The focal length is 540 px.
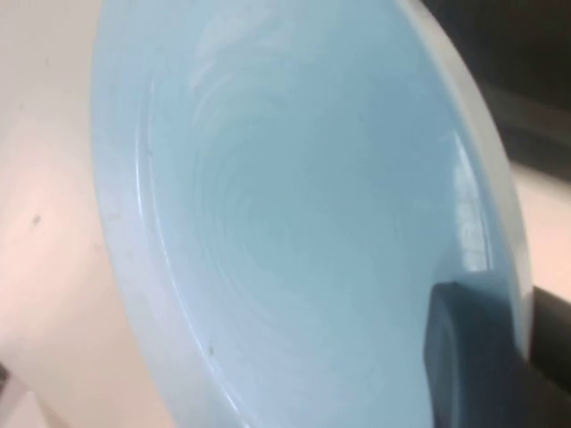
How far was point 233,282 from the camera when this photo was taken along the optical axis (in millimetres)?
186

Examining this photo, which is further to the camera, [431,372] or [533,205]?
[533,205]

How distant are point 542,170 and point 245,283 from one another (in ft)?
0.82

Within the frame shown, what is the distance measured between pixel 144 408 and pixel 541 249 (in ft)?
1.06

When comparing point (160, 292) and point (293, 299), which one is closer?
point (293, 299)

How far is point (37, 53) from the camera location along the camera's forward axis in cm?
55.5

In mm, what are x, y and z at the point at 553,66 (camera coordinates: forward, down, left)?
(336, -95, -170)

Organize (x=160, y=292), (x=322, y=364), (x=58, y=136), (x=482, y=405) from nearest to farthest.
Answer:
(x=482, y=405), (x=322, y=364), (x=160, y=292), (x=58, y=136)

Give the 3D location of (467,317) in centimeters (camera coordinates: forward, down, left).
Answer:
(9.6, 1.7, -3.3)

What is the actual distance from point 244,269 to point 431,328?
80 millimetres

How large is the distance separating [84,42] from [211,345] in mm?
428

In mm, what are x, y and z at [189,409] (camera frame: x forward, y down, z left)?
(209, 73, 34)

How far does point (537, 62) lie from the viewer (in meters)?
0.34

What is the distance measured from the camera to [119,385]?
45.8 centimetres

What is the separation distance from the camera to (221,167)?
173 millimetres

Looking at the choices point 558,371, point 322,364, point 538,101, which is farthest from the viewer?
point 538,101

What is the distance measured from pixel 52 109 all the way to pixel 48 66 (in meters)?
0.05

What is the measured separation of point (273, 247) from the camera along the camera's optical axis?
16.9 cm

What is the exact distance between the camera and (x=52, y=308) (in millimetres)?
499

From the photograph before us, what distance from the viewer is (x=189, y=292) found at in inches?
8.14

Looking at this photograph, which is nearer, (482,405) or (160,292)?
(482,405)

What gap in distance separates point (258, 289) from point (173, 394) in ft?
0.21

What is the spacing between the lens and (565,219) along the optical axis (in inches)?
13.55
